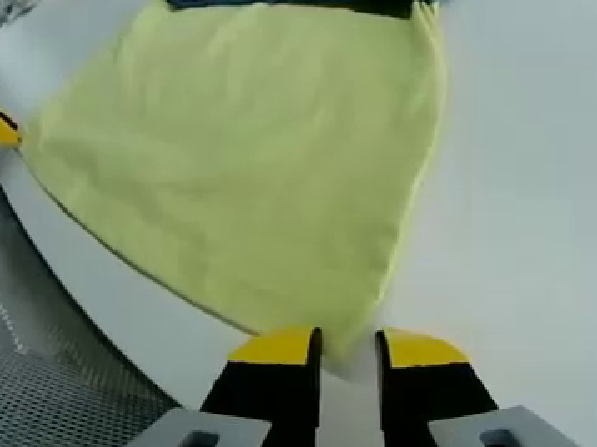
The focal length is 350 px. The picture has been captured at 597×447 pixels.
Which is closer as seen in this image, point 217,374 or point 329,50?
point 217,374

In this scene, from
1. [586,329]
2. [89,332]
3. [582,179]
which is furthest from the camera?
[89,332]

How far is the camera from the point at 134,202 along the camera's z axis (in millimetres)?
185

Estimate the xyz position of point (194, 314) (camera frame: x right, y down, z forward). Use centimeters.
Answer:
(-4.6, 4.0, 14.6)

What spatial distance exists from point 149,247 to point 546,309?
0.589 feet

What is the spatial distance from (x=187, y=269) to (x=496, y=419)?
136mm

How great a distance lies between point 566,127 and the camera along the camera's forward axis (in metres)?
0.144

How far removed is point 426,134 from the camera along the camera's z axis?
0.160 meters

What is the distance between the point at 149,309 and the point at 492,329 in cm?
14.5

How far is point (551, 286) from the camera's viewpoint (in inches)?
4.40

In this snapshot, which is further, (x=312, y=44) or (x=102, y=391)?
(x=312, y=44)

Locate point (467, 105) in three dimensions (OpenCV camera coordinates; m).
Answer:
(0.090, -0.062, 0.167)

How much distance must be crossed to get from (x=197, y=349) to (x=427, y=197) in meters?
0.118

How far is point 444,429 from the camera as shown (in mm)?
61

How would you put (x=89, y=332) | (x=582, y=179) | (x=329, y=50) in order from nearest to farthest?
1. (x=582, y=179)
2. (x=89, y=332)
3. (x=329, y=50)

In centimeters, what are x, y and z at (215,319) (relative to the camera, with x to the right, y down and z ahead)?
(-3.5, 4.1, 14.3)

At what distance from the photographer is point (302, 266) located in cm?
14.2

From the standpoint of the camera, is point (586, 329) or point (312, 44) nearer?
point (586, 329)

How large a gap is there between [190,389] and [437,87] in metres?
0.192

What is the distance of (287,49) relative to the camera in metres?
0.227

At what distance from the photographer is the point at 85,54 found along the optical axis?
34.4cm

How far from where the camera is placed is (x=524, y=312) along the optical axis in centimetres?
11.1

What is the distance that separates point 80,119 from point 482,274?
0.307m
